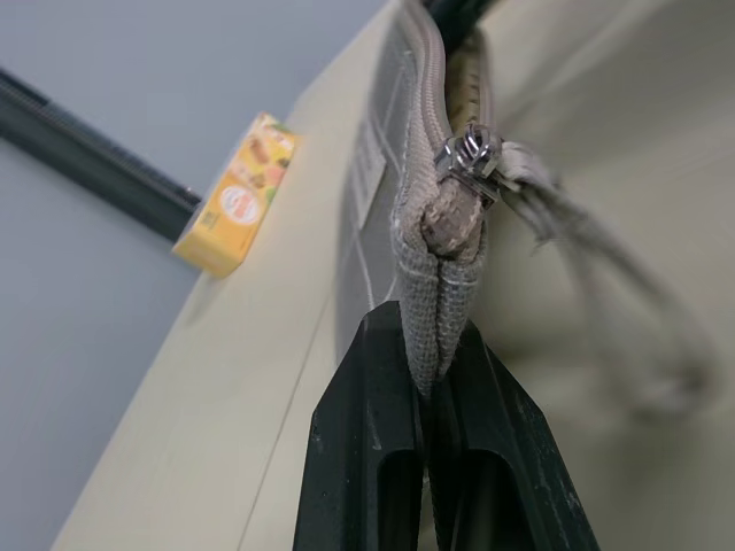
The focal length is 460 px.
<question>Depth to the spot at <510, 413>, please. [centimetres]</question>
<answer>6.3 centimetres</answer>
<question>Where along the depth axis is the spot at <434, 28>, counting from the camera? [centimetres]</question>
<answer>10.9 centimetres</answer>
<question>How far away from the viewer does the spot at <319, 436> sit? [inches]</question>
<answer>2.5 inches</answer>
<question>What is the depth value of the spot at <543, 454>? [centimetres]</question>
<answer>6.0 centimetres</answer>
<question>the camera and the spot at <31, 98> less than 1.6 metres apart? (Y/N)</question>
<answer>Y</answer>
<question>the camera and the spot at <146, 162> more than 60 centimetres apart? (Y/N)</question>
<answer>Y</answer>
